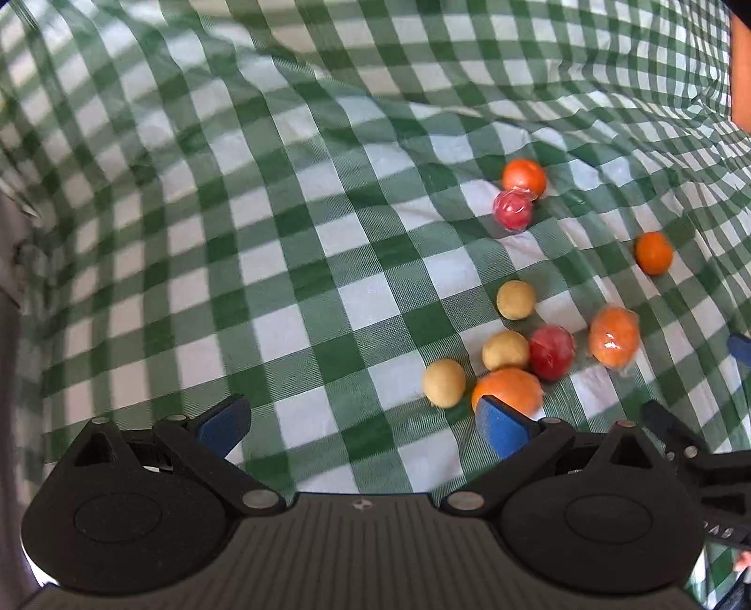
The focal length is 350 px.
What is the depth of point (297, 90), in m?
0.240
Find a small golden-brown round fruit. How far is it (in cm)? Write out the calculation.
Location: (444, 382)
Edges: (444, 359), (444, 407)
Size in pixels = 407 - 359 = 48 px
Real size ≈ 2.8 cm
Depth = focal length · real size / size in pixels = 350 · 2.8 / 48 = 20.4 cm
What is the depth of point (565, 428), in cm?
8.7
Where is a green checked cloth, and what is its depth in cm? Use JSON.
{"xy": [262, 191], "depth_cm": 27.3}
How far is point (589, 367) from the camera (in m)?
0.196
